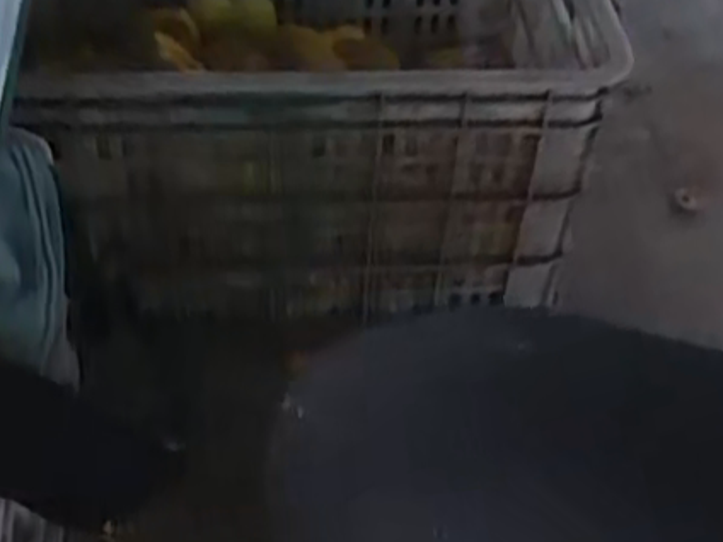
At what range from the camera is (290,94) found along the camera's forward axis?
748 mm

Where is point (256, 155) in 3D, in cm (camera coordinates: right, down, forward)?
(-7.8, -8.5, 80.8)

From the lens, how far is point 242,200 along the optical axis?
2.708 feet

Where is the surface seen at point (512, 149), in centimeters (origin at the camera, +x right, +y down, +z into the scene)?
(11.5, -9.3, 83.9)

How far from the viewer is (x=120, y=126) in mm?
760

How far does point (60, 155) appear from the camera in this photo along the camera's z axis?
78.0 cm

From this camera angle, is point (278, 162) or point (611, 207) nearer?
point (278, 162)

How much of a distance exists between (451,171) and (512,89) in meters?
0.09

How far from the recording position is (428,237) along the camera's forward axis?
87.5 cm

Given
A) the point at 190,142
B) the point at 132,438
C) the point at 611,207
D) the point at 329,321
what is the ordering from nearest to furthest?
the point at 132,438 → the point at 190,142 → the point at 329,321 → the point at 611,207

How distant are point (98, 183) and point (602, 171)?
1.807 ft

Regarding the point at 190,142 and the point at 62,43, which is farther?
the point at 62,43

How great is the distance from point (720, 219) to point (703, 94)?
196 mm

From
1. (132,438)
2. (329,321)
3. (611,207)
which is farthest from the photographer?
(611,207)

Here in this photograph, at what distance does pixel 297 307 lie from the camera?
0.93 meters

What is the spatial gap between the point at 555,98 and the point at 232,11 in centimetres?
34.7

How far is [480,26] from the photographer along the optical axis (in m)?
1.14

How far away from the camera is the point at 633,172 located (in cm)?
114.2

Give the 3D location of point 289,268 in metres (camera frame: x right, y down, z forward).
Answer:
(-0.059, -0.002, 0.887)

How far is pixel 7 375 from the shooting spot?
52.3cm

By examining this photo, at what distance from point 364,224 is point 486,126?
0.408ft

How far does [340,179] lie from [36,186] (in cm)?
29.2

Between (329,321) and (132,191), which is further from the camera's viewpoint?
(329,321)
